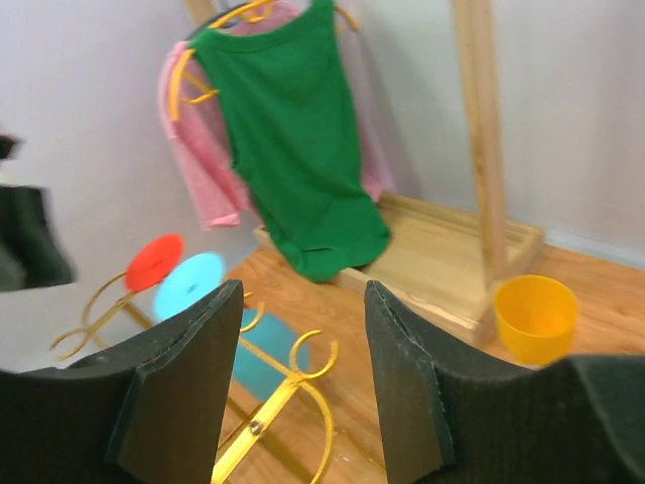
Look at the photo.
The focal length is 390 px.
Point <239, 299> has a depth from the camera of 143 mm.
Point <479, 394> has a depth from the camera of 46 mm.
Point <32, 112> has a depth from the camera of 661 mm.
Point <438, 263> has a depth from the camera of 729 mm.
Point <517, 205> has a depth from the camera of 717 mm.
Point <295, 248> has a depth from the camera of 776 mm.
